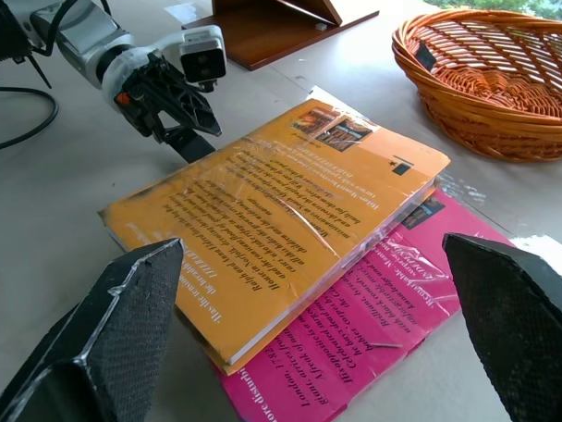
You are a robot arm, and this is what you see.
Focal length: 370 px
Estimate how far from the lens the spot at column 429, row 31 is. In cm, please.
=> 43.3 centimeters
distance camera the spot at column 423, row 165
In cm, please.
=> 27.3 centimeters
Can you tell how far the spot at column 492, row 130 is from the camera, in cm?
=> 32.7 centimeters
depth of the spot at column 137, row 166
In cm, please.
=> 34.0 centimeters
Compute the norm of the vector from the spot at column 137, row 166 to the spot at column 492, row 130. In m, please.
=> 0.328 meters
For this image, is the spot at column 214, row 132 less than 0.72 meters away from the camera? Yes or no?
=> yes
